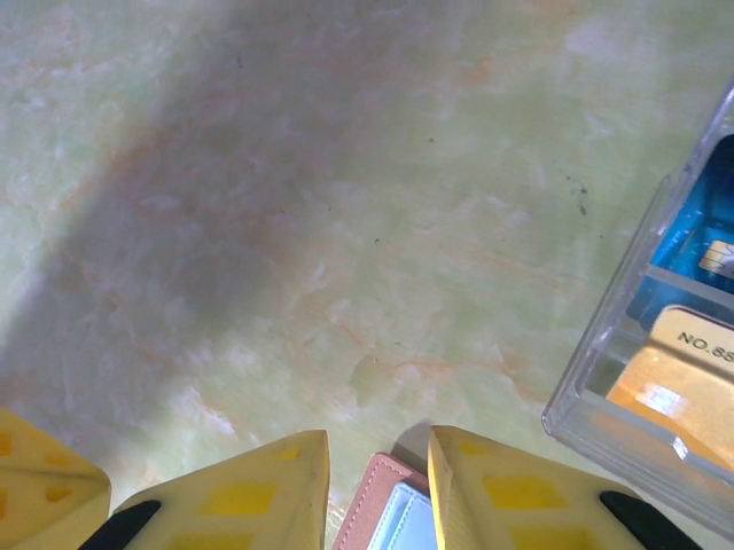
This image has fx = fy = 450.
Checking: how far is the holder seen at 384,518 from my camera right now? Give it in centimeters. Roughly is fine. About 16 centimetres
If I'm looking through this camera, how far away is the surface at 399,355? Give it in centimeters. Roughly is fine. About 17 centimetres
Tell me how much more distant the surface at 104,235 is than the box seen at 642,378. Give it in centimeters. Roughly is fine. About 14 centimetres
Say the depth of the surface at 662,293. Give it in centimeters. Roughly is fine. About 10 centimetres
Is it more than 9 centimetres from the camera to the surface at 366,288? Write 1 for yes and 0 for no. 1
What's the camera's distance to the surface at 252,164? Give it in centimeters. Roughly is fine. About 22 centimetres
